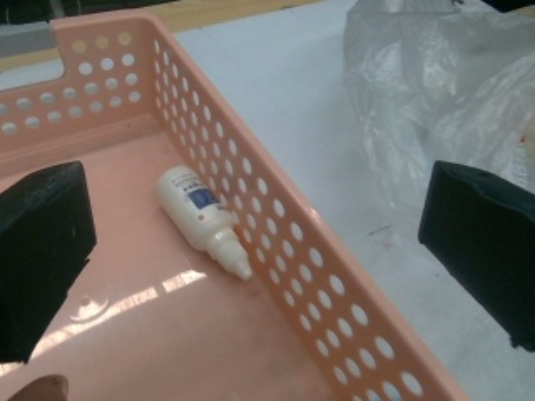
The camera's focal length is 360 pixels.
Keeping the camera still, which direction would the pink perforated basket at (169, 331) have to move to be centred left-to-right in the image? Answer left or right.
Right.

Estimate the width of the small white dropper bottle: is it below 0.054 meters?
Yes.

